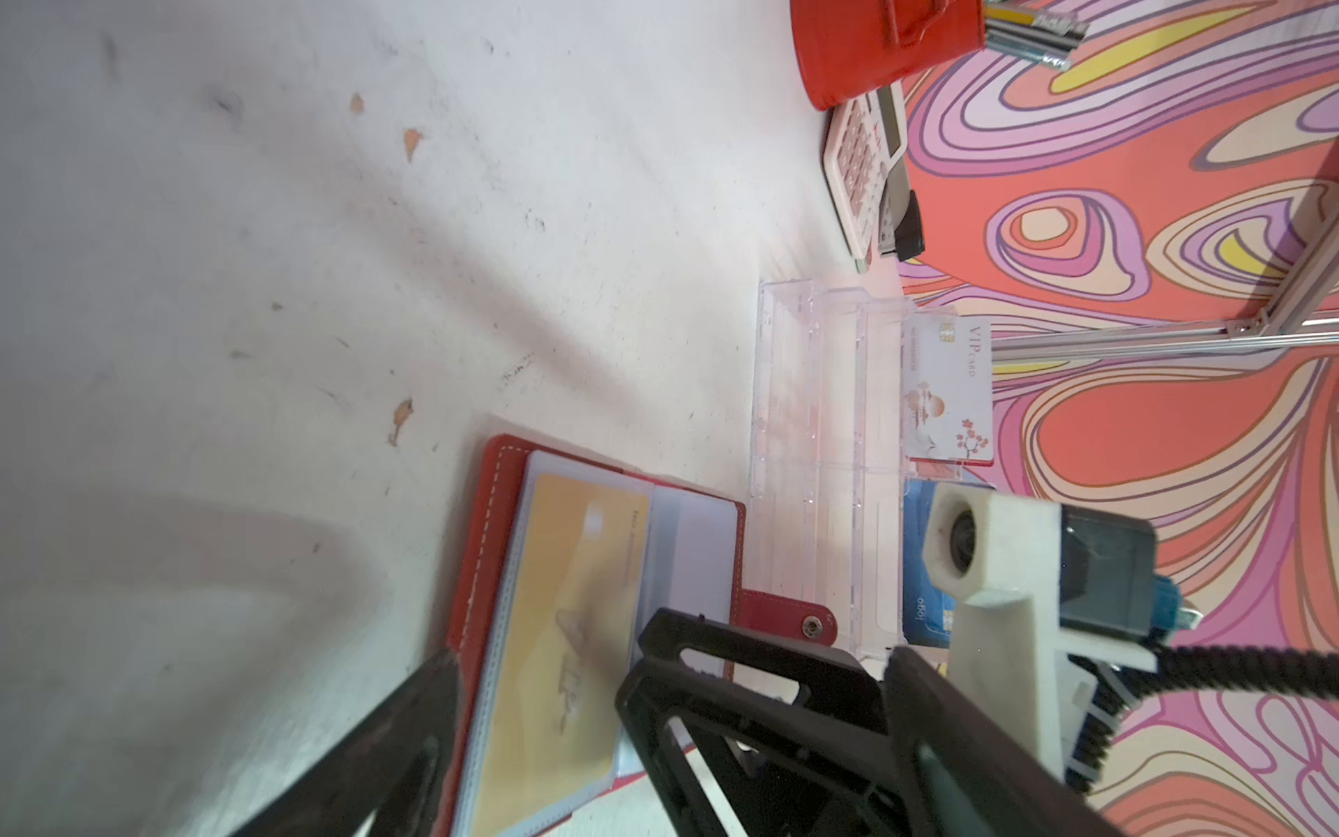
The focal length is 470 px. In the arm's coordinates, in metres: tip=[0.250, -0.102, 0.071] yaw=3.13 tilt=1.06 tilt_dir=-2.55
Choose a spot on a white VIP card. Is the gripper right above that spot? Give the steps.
White VIP card: pixel (946, 344)
Where the gripper would land: (491, 620)
Gap right in the picture: about 0.260 m
Gap up in the picture: about 0.102 m
Picture right, in the arm's axes = (cos(yaw), sin(yaw)) = (cos(3.13), sin(3.13)) = (-1.000, 0.012)
Picture up, in the arm's axes = (-sin(yaw), cos(yaw)) = (-0.012, -1.000)
Move = gap right * picture right + gap up * picture up = 0.260 * (-1.000, 0.012) + 0.102 * (-0.012, -1.000) = (-0.261, -0.099) m
New position = tip + move = (0.250, -0.102) + (-0.261, -0.099) = (-0.011, -0.201) m
Distance to move = sqrt((-0.261)^2 + (-0.099)^2) = 0.279 m
Lined up (within 0.02 m)? 0.279 >= 0.02, so no
